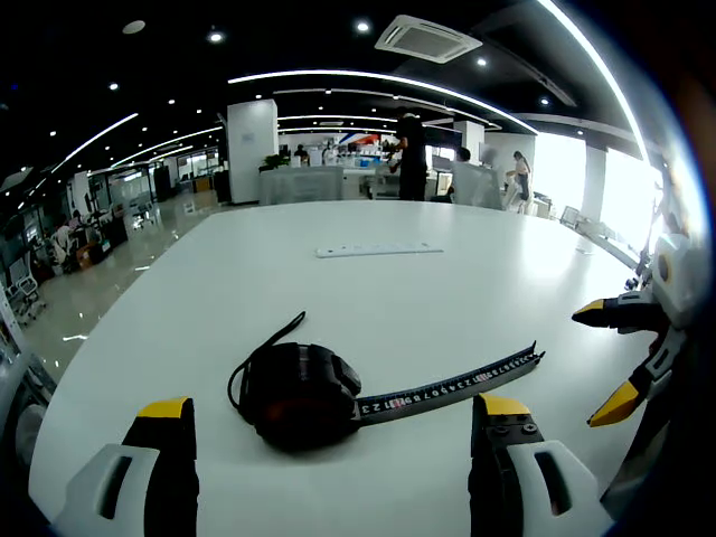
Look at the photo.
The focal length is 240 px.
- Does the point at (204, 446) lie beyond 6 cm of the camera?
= Yes.
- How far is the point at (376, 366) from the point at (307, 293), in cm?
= 16.7
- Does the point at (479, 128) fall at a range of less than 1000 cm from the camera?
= Yes.
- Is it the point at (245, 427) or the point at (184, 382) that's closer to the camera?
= point at (245, 427)
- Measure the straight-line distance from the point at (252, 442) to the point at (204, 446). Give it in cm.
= 4.8
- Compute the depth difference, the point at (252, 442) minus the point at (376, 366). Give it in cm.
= -8.2
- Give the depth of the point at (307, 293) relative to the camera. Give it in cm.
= 36.0
